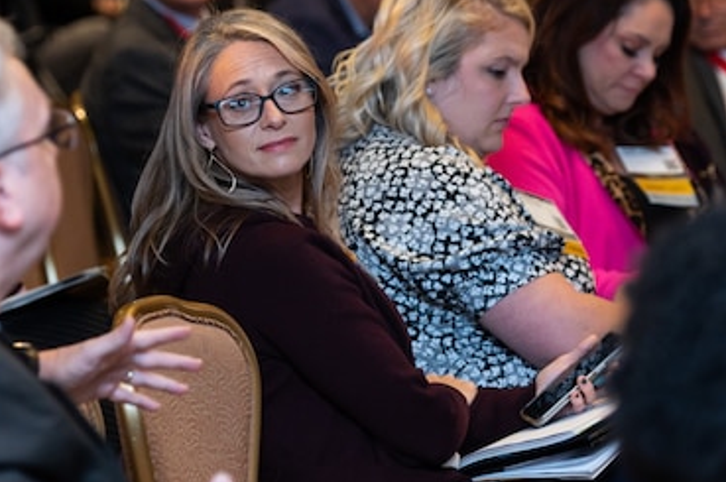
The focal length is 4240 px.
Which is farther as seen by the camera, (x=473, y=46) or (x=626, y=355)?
(x=473, y=46)

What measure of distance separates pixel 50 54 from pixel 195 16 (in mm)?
1994

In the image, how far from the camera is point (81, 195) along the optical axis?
1036cm

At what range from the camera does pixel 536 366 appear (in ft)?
23.4

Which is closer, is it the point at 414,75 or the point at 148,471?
the point at 148,471

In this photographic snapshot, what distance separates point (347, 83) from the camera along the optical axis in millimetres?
7391

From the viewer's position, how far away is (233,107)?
6.44 meters

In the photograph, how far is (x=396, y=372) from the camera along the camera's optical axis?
606 cm

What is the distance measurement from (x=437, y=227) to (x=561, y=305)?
0.24 metres

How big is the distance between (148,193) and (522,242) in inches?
31.2

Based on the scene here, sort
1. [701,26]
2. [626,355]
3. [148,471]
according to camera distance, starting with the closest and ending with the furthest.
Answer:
[626,355] → [148,471] → [701,26]

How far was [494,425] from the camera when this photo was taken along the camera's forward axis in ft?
22.1

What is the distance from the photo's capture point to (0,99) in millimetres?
3942

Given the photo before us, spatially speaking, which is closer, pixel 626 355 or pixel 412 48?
pixel 626 355

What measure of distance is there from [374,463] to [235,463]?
333 millimetres

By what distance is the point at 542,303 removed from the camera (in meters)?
6.98

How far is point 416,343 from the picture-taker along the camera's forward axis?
7166 mm

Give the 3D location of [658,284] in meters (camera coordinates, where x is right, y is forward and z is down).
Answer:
(0.20, 2.94, 0.03)

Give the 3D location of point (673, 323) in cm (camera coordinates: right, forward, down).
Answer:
(21, 289, 6)

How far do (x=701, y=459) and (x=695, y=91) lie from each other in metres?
7.71

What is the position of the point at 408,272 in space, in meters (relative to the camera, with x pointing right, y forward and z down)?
(0.07, 6.99, 0.05)

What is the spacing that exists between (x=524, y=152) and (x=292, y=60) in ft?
5.77

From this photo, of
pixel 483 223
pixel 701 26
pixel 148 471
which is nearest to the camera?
pixel 148 471
